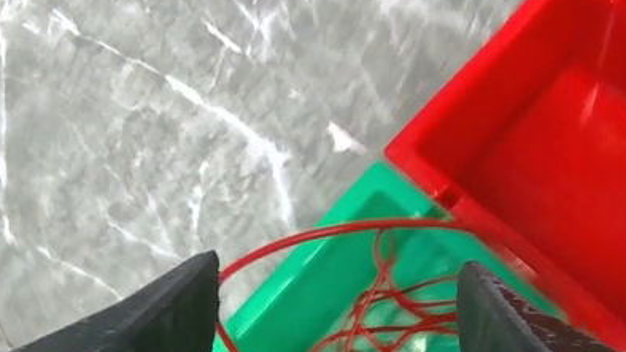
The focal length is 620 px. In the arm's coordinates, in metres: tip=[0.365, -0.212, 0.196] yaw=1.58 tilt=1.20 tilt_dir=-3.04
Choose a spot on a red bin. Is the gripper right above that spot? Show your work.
Red bin: pixel (618, 211)
Spot straight below the gripper: (430, 336)
Error right in the image ≈ 0.094 m
Error up in the image ≈ 0.059 m
Image right, in the arm's axes = (cos(yaw), sin(yaw)) = (cos(1.58), sin(1.58)) = (-0.009, 1.000)
Image up, in the arm's axes = (-sin(yaw), cos(yaw)) = (-1.000, -0.009)
Move = error right × image right + error up × image up = 0.094 × (-0.009, 1.000) + 0.059 × (-1.000, -0.009) = (-0.060, 0.093) m
New position = tip + move = (0.365, -0.212) + (-0.060, 0.093) = (0.305, -0.119) m
Distance to move = √((-0.060)² + 0.093²) = 0.111 m
Lined up (within 0.02 m)? 0.111 ≥ 0.02, so no
